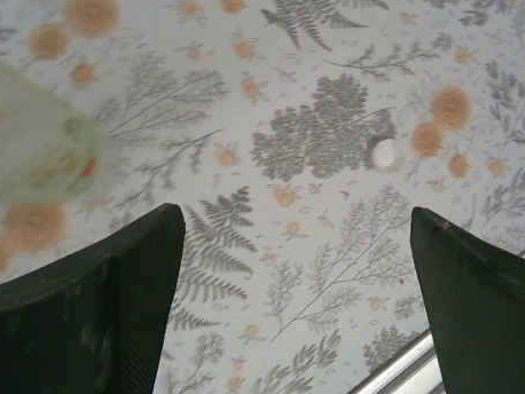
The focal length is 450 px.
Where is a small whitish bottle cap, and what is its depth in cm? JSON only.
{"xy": [385, 157], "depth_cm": 40.1}
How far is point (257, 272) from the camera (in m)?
0.37
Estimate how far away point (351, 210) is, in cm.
38.9
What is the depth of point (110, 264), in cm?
9.5
